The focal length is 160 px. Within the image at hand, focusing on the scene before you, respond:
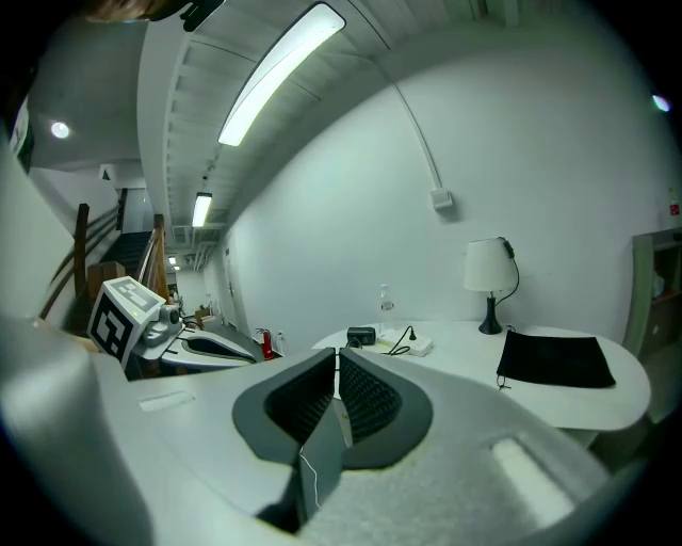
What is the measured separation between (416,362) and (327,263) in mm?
837

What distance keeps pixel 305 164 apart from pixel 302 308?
1.235 m

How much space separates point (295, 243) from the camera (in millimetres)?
1351

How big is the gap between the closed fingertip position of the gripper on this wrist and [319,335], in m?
1.313

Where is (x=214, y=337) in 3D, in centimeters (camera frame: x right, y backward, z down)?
(-16.8, -17.4, 8.8)

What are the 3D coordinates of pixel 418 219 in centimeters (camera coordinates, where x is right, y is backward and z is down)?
(37.7, -72.1, -25.4)

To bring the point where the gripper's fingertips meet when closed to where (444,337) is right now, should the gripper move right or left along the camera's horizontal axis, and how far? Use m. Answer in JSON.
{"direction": "right", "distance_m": 0.423}

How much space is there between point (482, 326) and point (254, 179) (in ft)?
8.476

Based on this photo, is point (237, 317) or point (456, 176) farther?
point (237, 317)

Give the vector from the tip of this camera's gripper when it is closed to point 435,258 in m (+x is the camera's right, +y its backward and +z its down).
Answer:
(0.453, -0.589, -0.113)

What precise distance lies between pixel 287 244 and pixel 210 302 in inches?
202.78

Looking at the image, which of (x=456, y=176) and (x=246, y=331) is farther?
(x=246, y=331)

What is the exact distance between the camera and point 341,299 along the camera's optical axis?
109.7 centimetres

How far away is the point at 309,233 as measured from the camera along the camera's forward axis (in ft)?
4.003

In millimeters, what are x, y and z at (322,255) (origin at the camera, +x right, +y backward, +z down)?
(-134, -1164, -116)

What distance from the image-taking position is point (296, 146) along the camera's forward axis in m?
1.206

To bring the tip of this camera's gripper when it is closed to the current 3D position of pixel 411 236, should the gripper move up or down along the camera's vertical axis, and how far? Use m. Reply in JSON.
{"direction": "up", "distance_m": 0.227}

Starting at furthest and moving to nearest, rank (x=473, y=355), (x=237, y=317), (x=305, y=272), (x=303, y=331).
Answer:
(x=237, y=317)
(x=303, y=331)
(x=305, y=272)
(x=473, y=355)

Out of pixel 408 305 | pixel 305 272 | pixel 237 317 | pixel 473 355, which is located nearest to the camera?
pixel 473 355

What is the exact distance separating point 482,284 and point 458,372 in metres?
0.295

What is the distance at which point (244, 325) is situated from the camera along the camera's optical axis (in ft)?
9.057

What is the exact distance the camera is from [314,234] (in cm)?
118.4

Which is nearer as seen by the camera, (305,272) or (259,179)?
(305,272)

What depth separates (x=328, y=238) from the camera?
1101 mm

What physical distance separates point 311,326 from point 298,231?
2.702 feet

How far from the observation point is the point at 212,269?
4152 mm

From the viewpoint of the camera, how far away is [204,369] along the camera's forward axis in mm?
113
